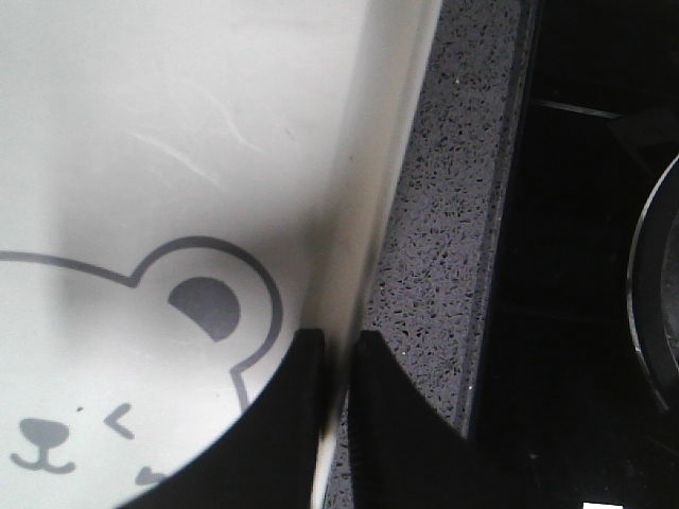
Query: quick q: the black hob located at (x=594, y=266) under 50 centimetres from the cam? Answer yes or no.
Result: Yes
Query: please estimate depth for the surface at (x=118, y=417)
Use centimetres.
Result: 13.2 centimetres
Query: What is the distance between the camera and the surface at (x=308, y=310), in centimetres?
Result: 13.3 centimetres
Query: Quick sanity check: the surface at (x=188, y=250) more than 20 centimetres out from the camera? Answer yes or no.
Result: No
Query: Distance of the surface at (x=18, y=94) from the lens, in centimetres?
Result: 12.9 centimetres
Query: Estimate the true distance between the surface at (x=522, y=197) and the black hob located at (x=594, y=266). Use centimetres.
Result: 4.6 centimetres
